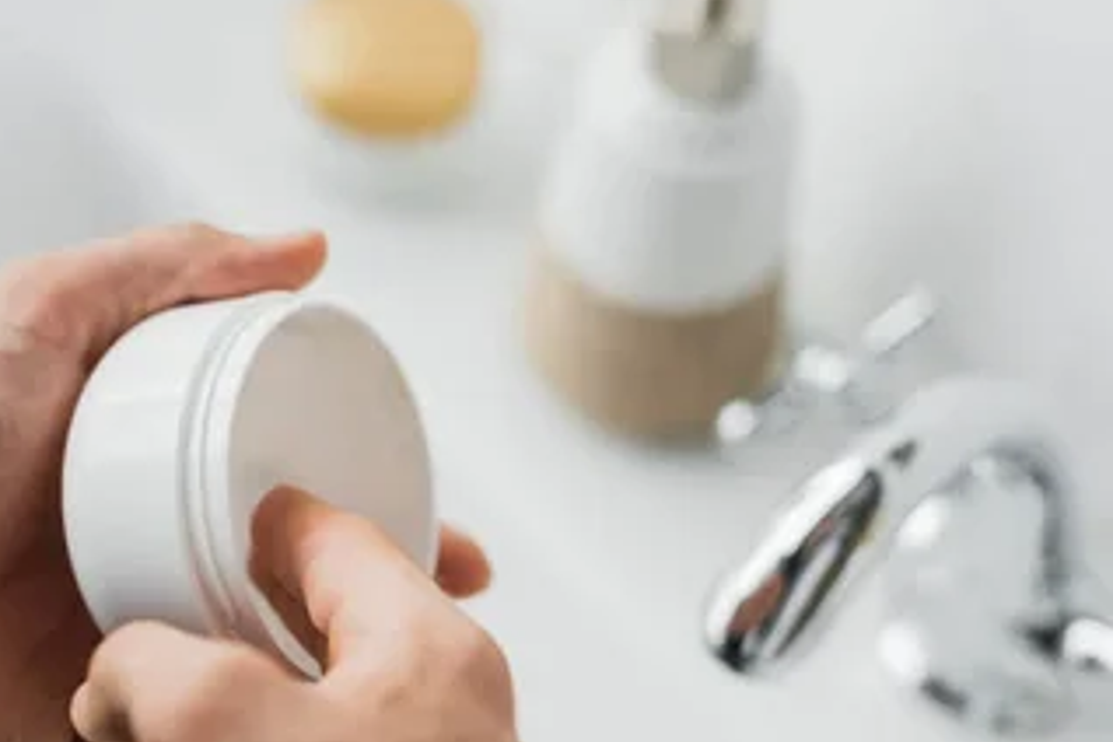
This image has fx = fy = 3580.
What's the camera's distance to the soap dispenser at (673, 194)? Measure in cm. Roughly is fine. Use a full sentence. The soap dispenser at (673, 194) lies at roughly 104 cm from the camera.
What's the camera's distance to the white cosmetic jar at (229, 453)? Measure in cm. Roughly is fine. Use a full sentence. The white cosmetic jar at (229, 453) lies at roughly 86 cm from the camera.
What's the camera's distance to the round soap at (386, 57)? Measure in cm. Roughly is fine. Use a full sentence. The round soap at (386, 57) lies at roughly 117 cm from the camera.
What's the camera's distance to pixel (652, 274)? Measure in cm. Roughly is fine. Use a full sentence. Pixel (652, 274) lies at roughly 107 cm from the camera.
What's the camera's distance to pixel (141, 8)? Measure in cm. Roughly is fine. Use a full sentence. Pixel (141, 8) lies at roughly 124 cm from the camera.
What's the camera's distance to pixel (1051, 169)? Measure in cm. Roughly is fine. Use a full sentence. Pixel (1051, 169) lies at roughly 105 cm from the camera.
